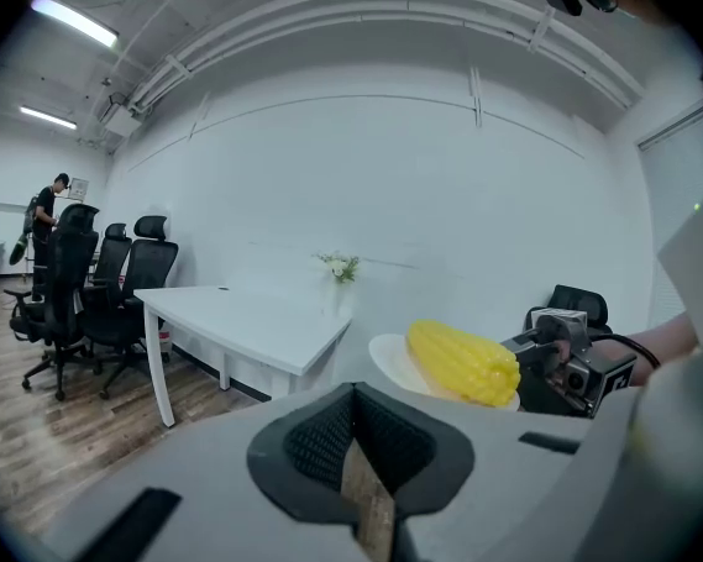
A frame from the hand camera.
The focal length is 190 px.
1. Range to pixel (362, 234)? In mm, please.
1025mm or so.
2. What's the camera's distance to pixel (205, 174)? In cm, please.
Roughly 127.7cm from the viewpoint.
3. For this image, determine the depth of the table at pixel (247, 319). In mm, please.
The camera is 651mm from the table at pixel (247, 319).
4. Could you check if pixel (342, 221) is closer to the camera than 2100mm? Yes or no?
Yes
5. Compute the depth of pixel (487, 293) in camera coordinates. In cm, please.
I'd say 89.8cm.
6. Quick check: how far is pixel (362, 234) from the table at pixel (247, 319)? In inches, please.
Approximately 28.3in.
